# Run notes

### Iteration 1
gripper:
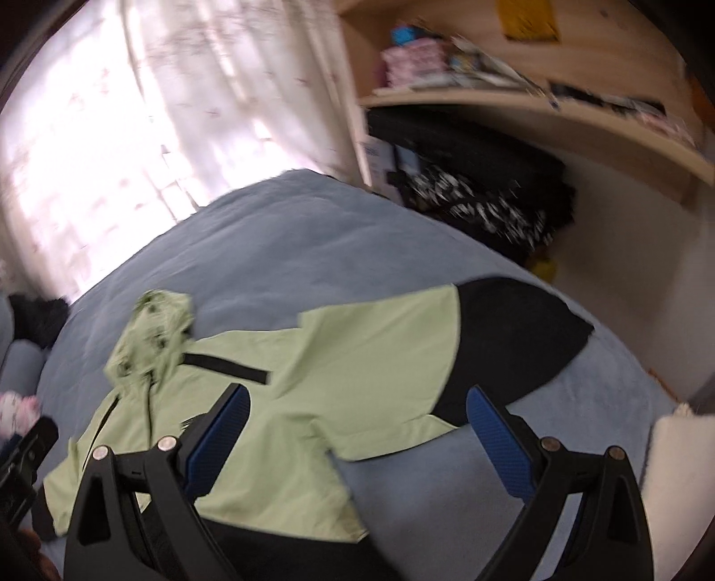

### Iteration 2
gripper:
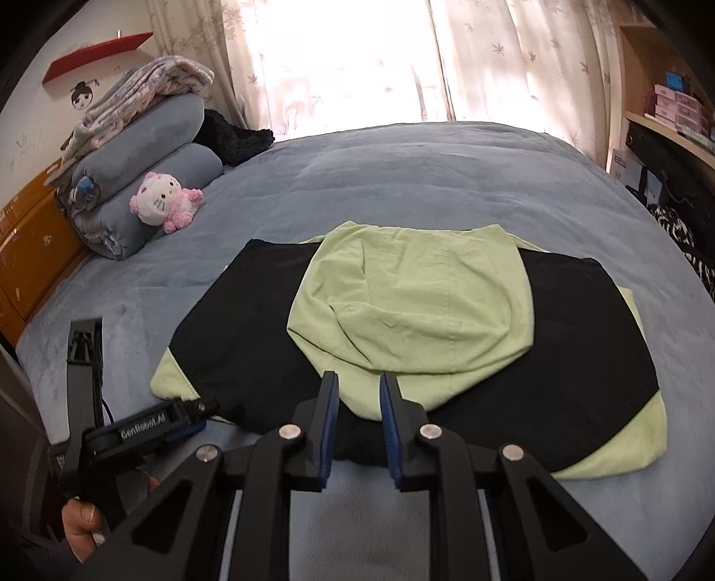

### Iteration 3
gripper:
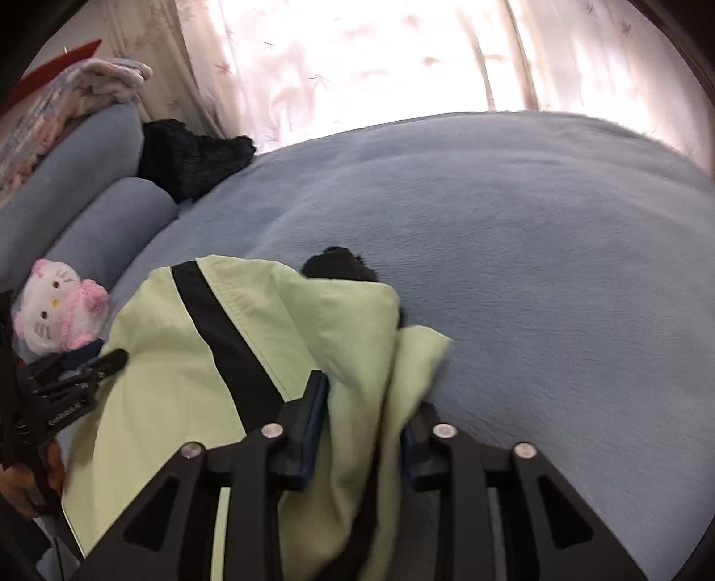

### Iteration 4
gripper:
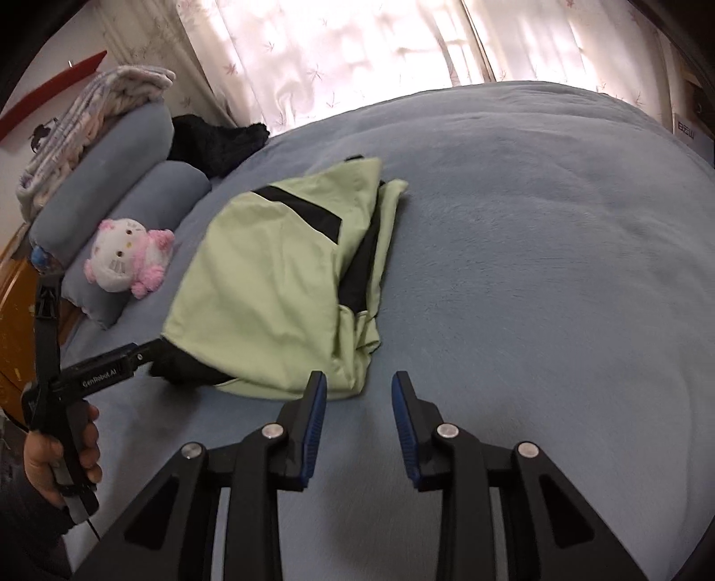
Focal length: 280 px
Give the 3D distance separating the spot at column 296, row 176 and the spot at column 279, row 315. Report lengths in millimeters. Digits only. 365
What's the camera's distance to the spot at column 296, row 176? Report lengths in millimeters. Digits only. 471
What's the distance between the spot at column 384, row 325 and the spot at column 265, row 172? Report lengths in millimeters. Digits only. 544
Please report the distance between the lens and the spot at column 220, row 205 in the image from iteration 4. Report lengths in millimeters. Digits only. 547
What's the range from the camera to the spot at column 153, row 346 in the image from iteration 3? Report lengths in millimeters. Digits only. 167
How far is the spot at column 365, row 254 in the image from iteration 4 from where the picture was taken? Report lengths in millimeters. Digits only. 237
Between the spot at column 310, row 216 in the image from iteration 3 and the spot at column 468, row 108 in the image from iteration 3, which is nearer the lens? spot at column 310, row 216 in the image from iteration 3
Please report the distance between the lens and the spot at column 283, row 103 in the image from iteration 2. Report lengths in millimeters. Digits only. 1009
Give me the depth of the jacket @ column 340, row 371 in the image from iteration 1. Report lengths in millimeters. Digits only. 323
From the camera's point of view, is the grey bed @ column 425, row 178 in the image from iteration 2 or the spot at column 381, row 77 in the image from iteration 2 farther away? spot at column 381, row 77 in the image from iteration 2
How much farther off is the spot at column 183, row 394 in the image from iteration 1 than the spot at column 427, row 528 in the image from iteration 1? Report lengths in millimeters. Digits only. 163
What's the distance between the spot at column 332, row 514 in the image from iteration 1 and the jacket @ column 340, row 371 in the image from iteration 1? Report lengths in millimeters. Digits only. 169
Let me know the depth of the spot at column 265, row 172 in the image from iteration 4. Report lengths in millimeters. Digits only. 566
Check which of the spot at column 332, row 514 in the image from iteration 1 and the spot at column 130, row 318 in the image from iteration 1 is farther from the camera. spot at column 130, row 318 in the image from iteration 1
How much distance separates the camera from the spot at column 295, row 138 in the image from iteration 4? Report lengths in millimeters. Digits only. 681
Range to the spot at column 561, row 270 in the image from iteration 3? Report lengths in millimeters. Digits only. 145
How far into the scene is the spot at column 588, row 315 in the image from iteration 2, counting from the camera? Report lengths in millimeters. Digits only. 217
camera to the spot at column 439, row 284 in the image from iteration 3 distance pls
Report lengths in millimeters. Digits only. 169
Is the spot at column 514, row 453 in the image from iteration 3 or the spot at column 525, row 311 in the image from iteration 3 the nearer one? spot at column 514, row 453 in the image from iteration 3
